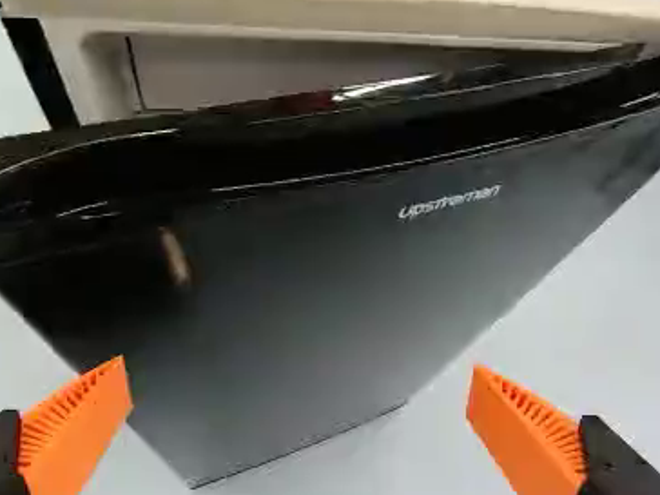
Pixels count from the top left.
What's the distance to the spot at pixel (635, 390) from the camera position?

1049 mm

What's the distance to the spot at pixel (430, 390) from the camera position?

961 mm

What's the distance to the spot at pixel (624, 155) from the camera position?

306 mm

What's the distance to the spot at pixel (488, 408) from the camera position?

167 mm

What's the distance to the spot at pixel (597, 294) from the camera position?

1201 mm

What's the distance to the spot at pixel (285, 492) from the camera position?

785 mm

